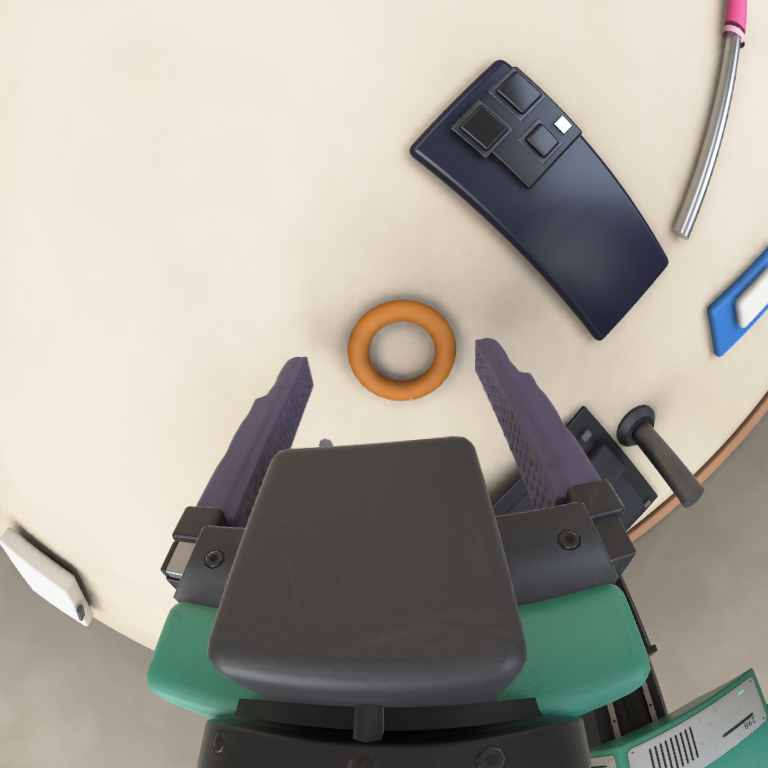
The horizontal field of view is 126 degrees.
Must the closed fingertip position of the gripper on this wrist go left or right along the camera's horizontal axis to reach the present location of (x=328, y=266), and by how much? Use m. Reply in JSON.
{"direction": "left", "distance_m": 0.033}

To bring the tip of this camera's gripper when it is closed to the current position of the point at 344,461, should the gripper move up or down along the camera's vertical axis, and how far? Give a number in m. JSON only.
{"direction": "down", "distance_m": 0.021}

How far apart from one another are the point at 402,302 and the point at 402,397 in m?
0.05

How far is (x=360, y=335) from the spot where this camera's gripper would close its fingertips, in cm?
2.4

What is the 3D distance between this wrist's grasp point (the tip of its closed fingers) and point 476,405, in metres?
0.07

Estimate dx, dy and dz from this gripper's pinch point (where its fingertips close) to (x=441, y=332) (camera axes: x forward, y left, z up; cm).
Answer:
(0.9, -2.6, 1.6)

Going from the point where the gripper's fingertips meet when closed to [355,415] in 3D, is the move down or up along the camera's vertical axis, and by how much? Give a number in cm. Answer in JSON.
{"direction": "down", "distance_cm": 3.0}

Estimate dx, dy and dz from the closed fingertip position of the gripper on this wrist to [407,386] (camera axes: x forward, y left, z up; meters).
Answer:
(0.027, -0.009, -0.012)

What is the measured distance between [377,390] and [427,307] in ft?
0.18

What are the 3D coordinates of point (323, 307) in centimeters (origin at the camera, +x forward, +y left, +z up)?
(18.3, 3.3, 4.1)

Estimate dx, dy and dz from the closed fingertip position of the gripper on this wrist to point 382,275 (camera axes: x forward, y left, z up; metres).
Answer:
(0.006, 0.005, 0.046)

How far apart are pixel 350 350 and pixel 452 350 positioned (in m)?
0.05

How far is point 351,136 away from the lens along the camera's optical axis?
13.9 centimetres

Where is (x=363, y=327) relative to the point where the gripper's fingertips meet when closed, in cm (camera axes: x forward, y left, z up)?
(0.8, 1.4, 1.9)

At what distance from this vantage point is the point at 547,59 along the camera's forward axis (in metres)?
0.11

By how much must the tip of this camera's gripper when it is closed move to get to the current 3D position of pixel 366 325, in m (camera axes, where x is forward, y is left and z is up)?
(0.008, 0.013, 0.020)

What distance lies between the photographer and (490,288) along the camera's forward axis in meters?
0.18

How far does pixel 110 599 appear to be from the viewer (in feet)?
1.47

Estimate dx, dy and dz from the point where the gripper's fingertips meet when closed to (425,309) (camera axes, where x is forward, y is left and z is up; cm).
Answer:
(0.5, -1.7, 2.7)

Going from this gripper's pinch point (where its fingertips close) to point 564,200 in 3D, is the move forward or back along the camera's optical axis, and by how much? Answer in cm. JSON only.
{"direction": "back", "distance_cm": 2.5}
